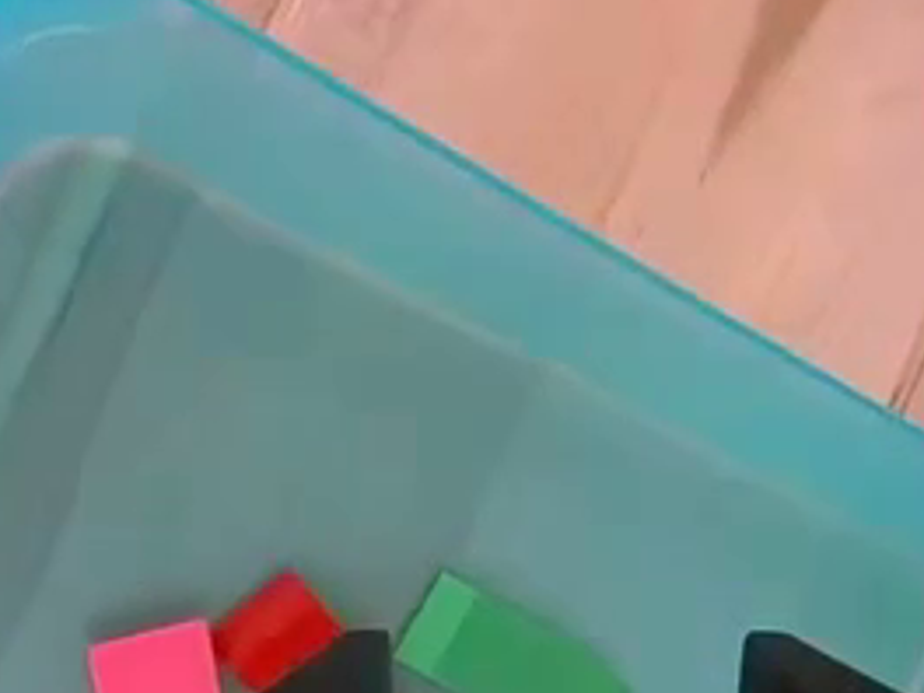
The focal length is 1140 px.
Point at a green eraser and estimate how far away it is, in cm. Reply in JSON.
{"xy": [477, 645], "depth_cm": 23.1}
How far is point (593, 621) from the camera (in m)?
0.25
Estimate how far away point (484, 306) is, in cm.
22.7
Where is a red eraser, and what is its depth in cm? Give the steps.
Position in the image: (274, 635)
Endpoints: (228, 668), (316, 599)
Size in pixels = √((316 - 228)² + (668 - 599)²) = 112 px
True size ≈ 2.1 cm
Depth = focal length · true size / size in pixels = 1140 · 2.1 / 112 = 21.4 cm
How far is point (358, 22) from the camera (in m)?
0.21
